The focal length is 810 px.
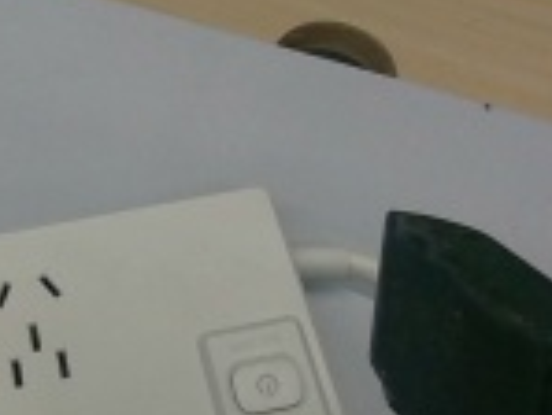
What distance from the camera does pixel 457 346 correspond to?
0.296ft

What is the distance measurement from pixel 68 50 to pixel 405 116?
4.81 inches

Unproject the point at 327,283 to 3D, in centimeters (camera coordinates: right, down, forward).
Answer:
(1.5, 2.4, 26.2)

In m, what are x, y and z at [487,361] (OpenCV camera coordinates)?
(0.020, 0.015, 0.085)

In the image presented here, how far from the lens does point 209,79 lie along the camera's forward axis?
0.293 m

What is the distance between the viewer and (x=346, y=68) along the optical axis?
0.996ft

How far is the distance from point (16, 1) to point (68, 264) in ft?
0.417

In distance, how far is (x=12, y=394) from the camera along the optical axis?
7.99 inches

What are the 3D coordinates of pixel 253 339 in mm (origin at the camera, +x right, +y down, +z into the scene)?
(-7, 36, 221)

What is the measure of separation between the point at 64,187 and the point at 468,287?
196mm

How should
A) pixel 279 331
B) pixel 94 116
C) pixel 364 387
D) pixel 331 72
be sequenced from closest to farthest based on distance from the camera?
pixel 279 331, pixel 364 387, pixel 94 116, pixel 331 72

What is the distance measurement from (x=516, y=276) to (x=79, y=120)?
0.689 feet

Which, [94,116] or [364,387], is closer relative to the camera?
[364,387]

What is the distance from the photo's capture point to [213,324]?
22.3 centimetres

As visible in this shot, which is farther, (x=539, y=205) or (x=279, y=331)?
(x=539, y=205)

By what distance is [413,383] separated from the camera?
9.9cm

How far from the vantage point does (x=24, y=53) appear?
0.938 ft

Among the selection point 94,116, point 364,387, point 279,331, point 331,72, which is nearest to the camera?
point 279,331

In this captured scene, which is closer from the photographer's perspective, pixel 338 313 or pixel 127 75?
pixel 338 313

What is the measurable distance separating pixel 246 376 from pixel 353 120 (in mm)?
113

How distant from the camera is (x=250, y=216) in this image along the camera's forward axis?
24.0 cm

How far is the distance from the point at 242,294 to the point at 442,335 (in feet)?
0.456

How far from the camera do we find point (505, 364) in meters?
0.082
